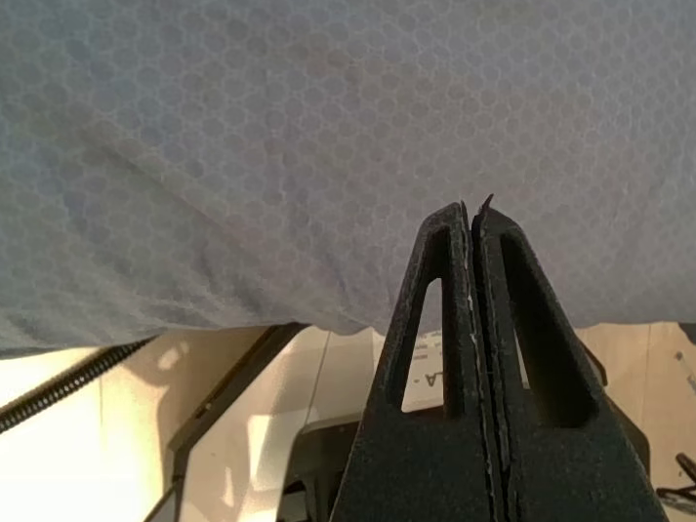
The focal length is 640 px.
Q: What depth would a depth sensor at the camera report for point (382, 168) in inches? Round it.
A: The camera is 9 in from point (382, 168).
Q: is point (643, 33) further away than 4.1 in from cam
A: Yes
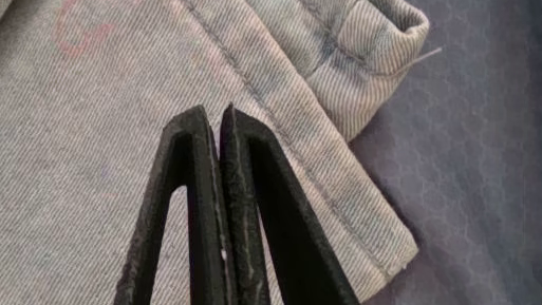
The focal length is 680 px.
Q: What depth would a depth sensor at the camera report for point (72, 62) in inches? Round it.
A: The camera is 8 in from point (72, 62).
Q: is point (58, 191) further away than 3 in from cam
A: Yes
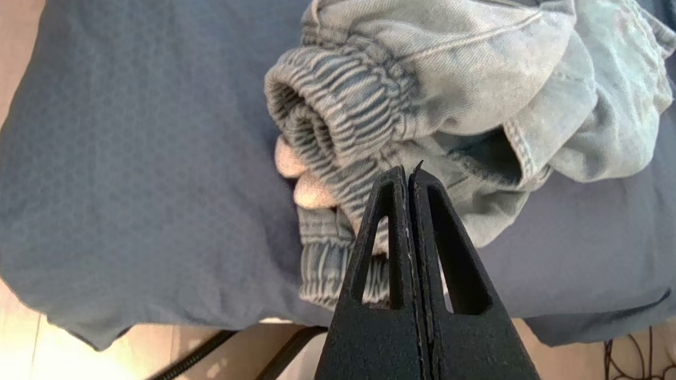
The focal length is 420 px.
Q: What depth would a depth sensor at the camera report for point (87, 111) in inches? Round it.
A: The camera is 10 in from point (87, 111).
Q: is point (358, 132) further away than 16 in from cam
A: No
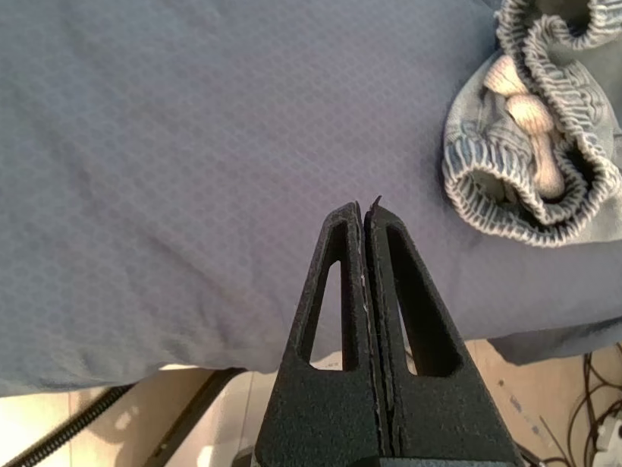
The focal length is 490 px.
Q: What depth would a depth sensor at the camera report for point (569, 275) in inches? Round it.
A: The camera is 16 in from point (569, 275).
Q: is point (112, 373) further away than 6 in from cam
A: Yes
